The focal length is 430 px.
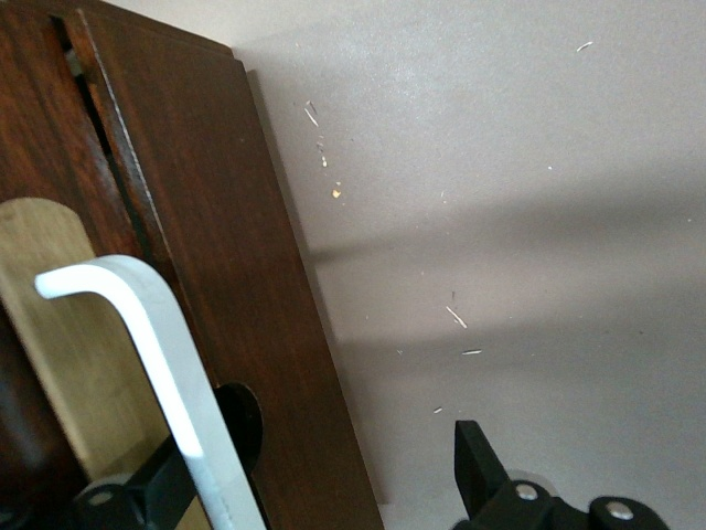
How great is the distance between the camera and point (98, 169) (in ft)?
0.465

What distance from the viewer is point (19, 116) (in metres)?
0.122

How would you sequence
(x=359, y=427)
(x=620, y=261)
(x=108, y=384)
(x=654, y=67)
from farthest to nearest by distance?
(x=359, y=427) → (x=620, y=261) → (x=654, y=67) → (x=108, y=384)

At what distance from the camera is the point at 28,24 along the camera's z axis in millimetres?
130

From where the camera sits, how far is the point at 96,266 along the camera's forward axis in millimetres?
112

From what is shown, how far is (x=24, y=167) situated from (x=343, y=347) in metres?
0.200

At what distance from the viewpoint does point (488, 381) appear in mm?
261

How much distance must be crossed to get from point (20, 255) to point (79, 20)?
0.275ft

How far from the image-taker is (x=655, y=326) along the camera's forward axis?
22.4cm

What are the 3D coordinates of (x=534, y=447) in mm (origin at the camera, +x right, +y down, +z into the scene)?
(111, 111, 266)

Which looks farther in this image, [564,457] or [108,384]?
[564,457]

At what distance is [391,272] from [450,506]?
17.5 cm

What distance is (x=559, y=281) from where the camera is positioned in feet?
0.759

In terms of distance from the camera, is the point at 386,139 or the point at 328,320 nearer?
the point at 386,139

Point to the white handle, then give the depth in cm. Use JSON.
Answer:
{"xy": [166, 375], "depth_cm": 11.1}

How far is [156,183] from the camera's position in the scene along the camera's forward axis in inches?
6.18

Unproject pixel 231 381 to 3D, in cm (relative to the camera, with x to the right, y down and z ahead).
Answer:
(-5.1, 4.6, 17.5)

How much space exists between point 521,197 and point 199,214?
160 millimetres
